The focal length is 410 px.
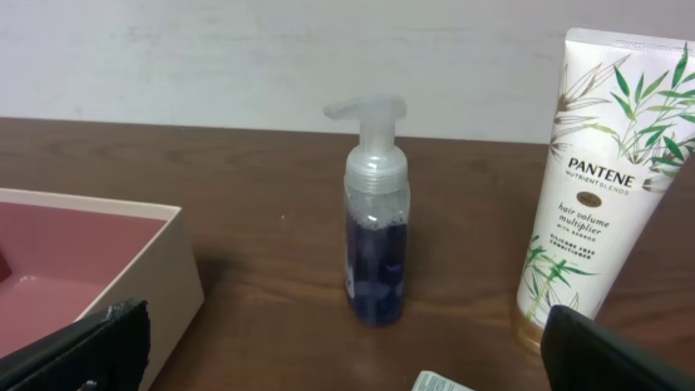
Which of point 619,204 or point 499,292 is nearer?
point 619,204

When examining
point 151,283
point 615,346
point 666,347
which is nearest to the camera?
point 615,346

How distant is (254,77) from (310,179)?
7.97 inches

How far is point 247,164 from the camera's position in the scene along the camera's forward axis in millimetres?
542

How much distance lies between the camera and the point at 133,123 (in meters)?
0.67

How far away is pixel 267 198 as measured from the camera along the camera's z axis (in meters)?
0.47

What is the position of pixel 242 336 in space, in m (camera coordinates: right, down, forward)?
(-0.078, 0.105, 0.305)

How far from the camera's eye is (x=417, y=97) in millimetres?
574

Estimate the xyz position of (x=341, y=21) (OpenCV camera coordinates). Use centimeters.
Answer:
(-0.8, -23.2, 53.6)

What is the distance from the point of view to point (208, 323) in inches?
12.35

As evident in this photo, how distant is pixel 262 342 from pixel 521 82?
0.46 metres

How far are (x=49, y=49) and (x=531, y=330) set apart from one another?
76.6cm

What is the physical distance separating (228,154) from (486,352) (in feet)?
1.37

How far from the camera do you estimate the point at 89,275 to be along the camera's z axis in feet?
1.12

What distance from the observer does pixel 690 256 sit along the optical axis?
38.1 cm

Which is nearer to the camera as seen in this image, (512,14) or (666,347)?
(666,347)

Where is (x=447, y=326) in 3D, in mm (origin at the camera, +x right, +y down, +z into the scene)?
(76, 100, 313)

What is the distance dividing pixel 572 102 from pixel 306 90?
0.43 meters

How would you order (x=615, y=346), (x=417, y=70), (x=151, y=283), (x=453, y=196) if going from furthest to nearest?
(x=417, y=70), (x=453, y=196), (x=151, y=283), (x=615, y=346)

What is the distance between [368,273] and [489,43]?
1.248 feet

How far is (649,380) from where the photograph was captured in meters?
0.06

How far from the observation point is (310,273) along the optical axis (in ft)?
1.19

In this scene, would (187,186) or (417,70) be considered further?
(417,70)
